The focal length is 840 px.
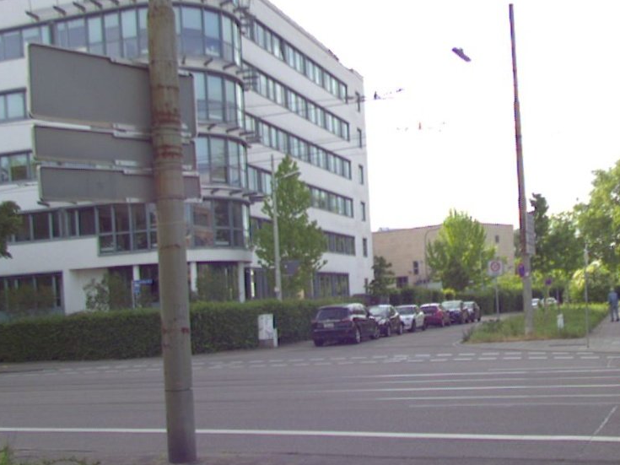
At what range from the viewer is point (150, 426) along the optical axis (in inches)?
529

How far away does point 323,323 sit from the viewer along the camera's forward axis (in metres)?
33.6

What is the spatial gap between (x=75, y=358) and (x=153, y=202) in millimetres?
25309

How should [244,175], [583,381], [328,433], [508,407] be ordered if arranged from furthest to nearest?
[244,175]
[583,381]
[508,407]
[328,433]

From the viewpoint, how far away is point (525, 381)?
55.4 feet

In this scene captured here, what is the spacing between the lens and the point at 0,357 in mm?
34553

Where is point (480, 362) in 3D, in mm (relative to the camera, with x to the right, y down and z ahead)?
(4690, 3468, 22660)

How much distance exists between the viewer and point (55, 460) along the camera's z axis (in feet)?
33.8

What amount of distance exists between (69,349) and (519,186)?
1828 cm

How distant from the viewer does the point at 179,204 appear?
9.45 m

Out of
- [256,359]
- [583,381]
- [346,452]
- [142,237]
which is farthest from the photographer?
[142,237]

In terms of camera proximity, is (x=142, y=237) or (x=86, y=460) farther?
(x=142, y=237)

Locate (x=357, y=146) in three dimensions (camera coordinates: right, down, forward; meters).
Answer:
(4.11, -7.08, 73.29)

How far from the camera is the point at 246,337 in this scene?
110ft

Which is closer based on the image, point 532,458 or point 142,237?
point 532,458

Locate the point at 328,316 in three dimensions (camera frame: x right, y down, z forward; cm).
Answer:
(78, 326, 3345)

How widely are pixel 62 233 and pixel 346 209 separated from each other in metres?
30.5

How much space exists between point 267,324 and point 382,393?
18.7 meters

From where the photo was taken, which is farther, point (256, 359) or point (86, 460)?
point (256, 359)

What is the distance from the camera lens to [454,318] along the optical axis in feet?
181

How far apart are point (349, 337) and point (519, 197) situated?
8505 millimetres

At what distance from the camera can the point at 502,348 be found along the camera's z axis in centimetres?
2785

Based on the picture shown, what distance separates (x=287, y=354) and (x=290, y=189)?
12520mm
